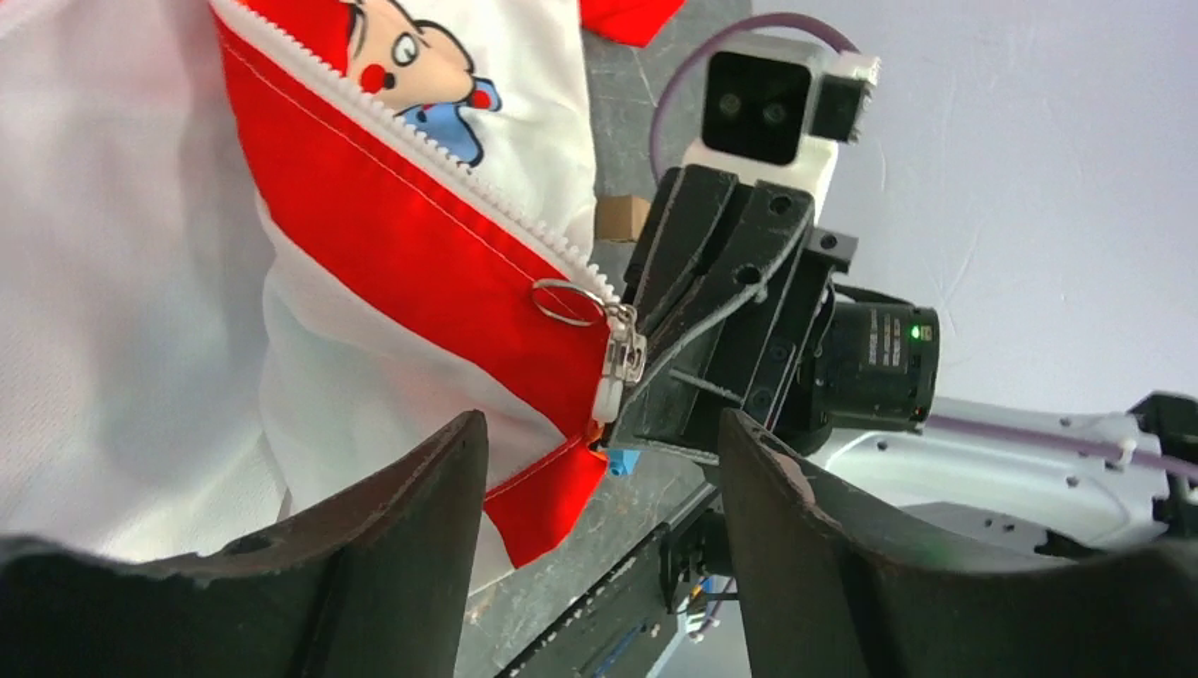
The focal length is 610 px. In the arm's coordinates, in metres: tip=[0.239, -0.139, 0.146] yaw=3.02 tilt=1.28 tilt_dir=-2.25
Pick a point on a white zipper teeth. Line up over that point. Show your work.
White zipper teeth: at (297, 60)
Spot straight below the gripper: (593, 416)
Gap right in the image ≈ -0.046 m
Gap up in the image ≈ 0.083 m
Image right, in the arm's axes = (cos(yaw), sin(yaw)) = (cos(3.02), sin(3.02)) = (-0.993, 0.121)
Image up, in the arm's axes = (-sin(yaw), cos(yaw)) = (-0.121, -0.993)
Move = gap right * image right + gap up * image up = -0.046 * (-0.993, 0.121) + 0.083 * (-0.121, -0.993) = (0.036, -0.088) m
Target = tip + move = (0.239, -0.139) + (0.036, -0.088) = (0.275, -0.227) m
Length of the move = sqrt(0.036^2 + (-0.088)^2) = 0.095 m
Already lined up (within 0.02 m)? 0.095 >= 0.02, so no
